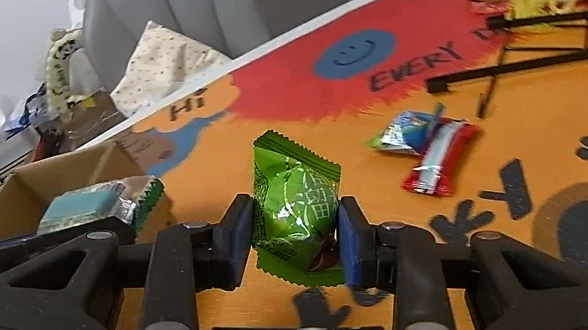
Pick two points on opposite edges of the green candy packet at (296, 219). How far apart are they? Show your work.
True size ≈ 4.8 cm
Opposite edges: (293, 141), (300, 285)
Size in the image = sqrt((300 - 293)^2 + (285 - 141)^2) = 144 px
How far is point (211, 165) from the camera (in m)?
0.43
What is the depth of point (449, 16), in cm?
47.0
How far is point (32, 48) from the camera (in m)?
1.86
